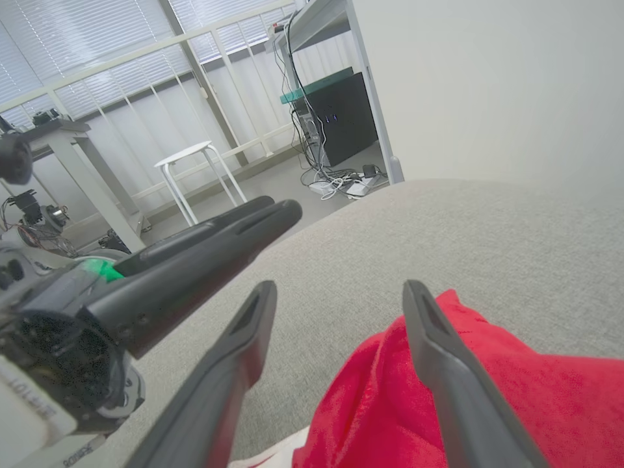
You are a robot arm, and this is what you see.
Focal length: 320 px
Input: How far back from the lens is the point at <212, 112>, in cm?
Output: 251.6 cm.
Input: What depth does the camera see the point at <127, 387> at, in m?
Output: 0.108 m.
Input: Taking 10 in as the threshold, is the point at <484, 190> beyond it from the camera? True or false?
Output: True.
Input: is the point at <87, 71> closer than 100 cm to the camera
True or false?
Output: False.
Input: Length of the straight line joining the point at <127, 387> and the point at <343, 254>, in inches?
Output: 10.5 in.
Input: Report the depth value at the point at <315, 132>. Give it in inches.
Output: 78.8 in.
